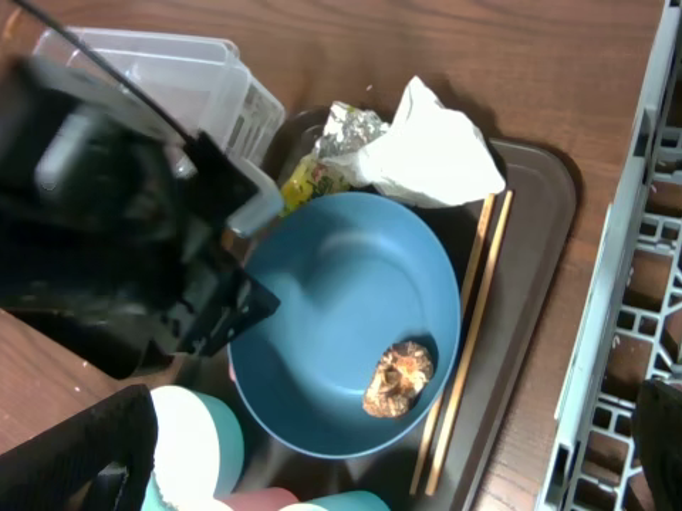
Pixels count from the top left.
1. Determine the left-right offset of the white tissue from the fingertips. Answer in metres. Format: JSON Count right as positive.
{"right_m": 0.021}
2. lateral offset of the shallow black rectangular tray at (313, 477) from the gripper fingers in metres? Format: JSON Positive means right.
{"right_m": -0.073}
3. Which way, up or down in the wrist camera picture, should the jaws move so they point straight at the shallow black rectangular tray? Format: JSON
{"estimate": "down"}
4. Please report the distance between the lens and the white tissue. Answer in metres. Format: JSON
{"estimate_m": 0.381}
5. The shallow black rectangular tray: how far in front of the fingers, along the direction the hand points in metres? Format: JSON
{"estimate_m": 0.197}
